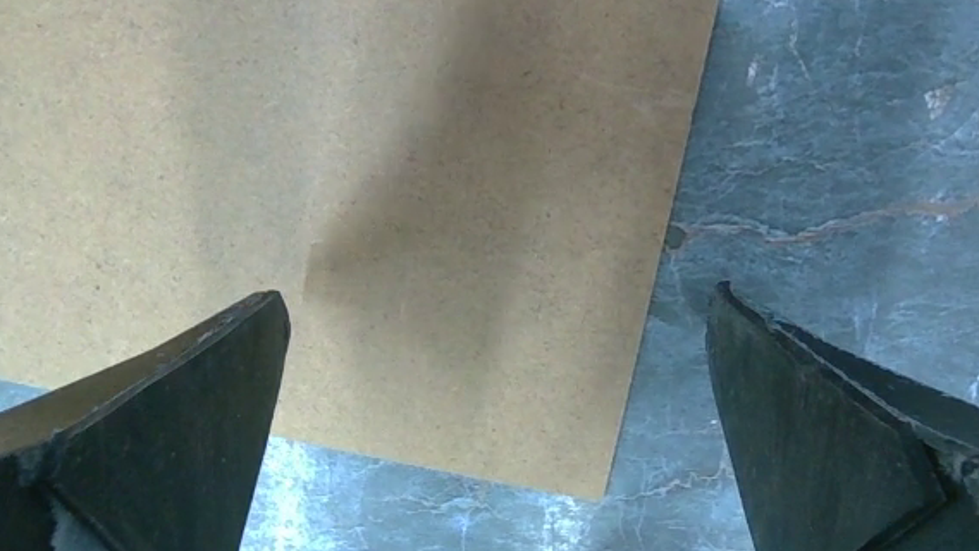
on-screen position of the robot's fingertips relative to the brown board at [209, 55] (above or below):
below
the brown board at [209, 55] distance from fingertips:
7.6 centimeters
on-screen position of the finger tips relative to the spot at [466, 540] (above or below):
above
